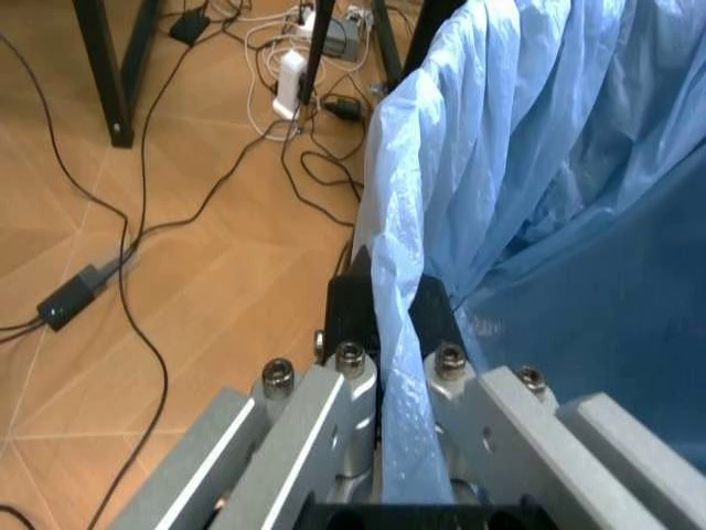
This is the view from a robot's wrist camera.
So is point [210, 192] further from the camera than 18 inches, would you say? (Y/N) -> Y
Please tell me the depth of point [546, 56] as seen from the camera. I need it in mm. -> approximately 147 millimetres
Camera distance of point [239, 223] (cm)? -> approximately 102.5 centimetres
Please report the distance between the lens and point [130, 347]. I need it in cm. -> approximately 79.9 centimetres
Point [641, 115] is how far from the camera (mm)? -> approximately 163 millimetres
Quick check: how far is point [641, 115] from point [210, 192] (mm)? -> approximately 1050 millimetres
